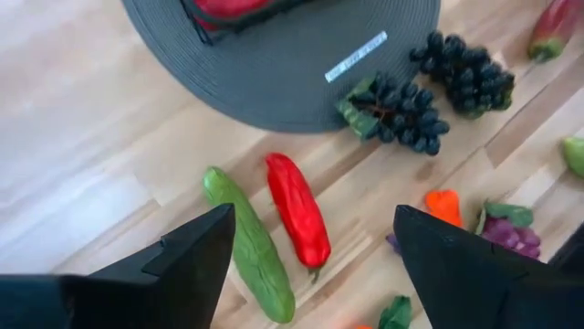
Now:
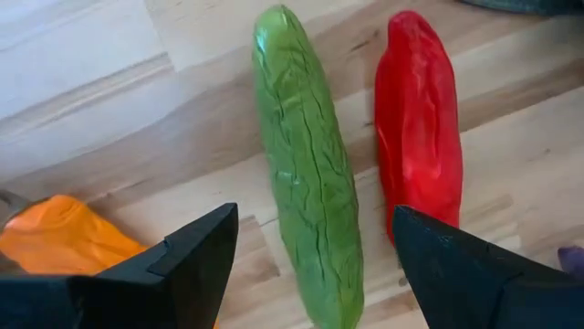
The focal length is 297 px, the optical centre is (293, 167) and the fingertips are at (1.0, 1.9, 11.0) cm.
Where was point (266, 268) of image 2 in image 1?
[238, 300]
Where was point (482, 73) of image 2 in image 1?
[320, 162]
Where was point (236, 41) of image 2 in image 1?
[191, 182]
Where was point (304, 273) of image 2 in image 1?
[258, 293]
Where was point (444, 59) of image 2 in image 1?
[295, 168]
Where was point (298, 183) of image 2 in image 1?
[242, 247]
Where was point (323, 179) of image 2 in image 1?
[254, 241]
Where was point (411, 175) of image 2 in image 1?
[297, 226]
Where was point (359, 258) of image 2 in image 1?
[285, 276]
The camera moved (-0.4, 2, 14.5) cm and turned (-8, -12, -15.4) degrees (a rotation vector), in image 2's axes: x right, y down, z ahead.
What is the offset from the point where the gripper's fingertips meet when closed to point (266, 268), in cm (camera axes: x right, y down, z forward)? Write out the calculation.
Same point in image 1: (238, 300)
Lens distortion: small
Without the rotation = (238, 300) rotated by (8, 12, 15.4) degrees = (276, 241)
Shift in y = 241 - 268 = -27 px
Pixels from centre = 241 - 167 = 74 px
Depth = (focal length * move down - pixels from centre * move ahead) / shift = (297 * 2 - 74 * 14.5) / (-27) = (594 - 1073) / (-27) = -479 / (-27) = 17.7 cm
Right of the camera = (x - centre x) * depth / focal length = (266 - 293) * 17.7 / 297 = -1.6 cm
Down from the camera = (y - centre y) * depth / focal length = (268 - 167) * 17.7 / 297 = 6.0 cm
Offset = (right, down, depth) - fingertips = (-1.6, 6.0, 17.7) - (1.0, 1.9, 11.0) = (-2.6, 4.1, 6.7) cm
Between the fingers? no
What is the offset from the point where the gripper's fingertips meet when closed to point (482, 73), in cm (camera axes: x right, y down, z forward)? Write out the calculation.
Same point in image 1: (320, 162)
Lens distortion: small
Without the rotation = (320, 162) rotated by (8, 12, 15.4) degrees = (391, 136)
Shift in x = 391 - 482 = -91 px
Pixels from centre = 391 - 293 = 98 px
Depth = (focal length * move right - pixels from centre * move ahead) / shift = (297 * (-0.4) - 98 * 14.5) / (-91) = (-118.8 - 1421) / (-91) = -1539.8 / (-91) = 16.9 cm
Right of the camera: about 10.9 cm
Down from the camera: about -5.4 cm
Offset = (right, down, depth) - fingertips = (10.9, -5.4, 16.9) - (1.0, 1.9, 11.0) = (9.9, -7.3, 5.9) cm
Between the fingers? no
